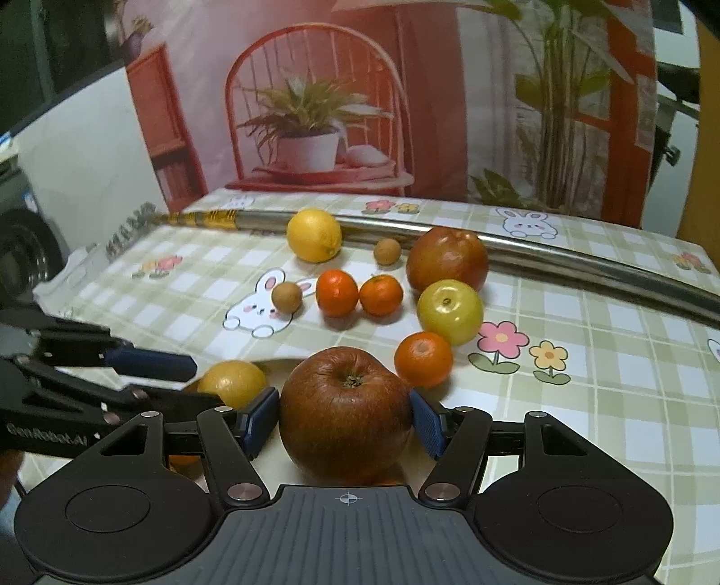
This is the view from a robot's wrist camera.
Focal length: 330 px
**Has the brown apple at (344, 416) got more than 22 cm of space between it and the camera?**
No

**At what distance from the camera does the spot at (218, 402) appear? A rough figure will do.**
About 17 cm

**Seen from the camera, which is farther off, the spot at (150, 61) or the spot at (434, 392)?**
The spot at (150, 61)

